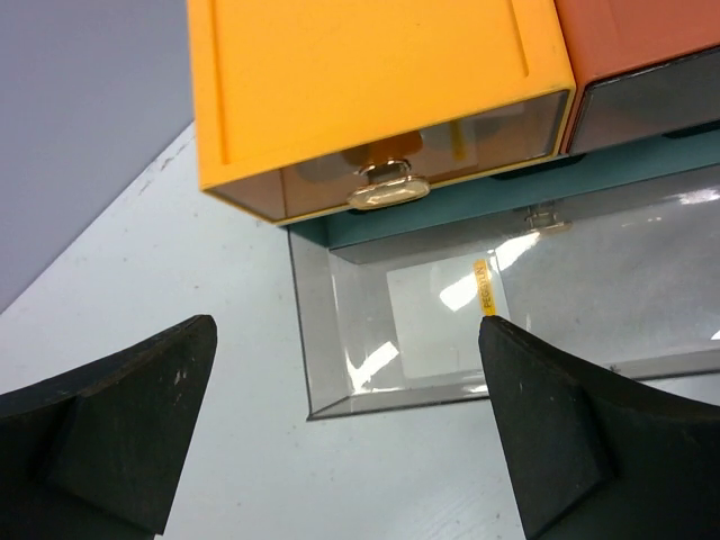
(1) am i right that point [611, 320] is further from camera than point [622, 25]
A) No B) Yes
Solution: B)
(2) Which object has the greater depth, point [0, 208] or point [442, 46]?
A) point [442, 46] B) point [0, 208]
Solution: B)
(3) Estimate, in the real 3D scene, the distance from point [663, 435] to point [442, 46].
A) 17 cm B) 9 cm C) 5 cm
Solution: A)
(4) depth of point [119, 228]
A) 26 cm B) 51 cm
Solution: B)
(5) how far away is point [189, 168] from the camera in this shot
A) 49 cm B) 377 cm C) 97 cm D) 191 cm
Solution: A)
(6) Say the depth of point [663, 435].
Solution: 6 cm
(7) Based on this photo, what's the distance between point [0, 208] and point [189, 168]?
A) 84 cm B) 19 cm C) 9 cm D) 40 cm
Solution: B)
